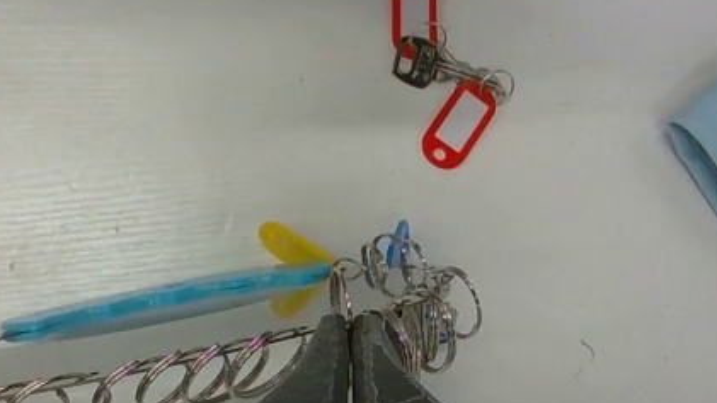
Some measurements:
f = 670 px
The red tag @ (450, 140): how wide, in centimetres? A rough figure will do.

2 centimeters

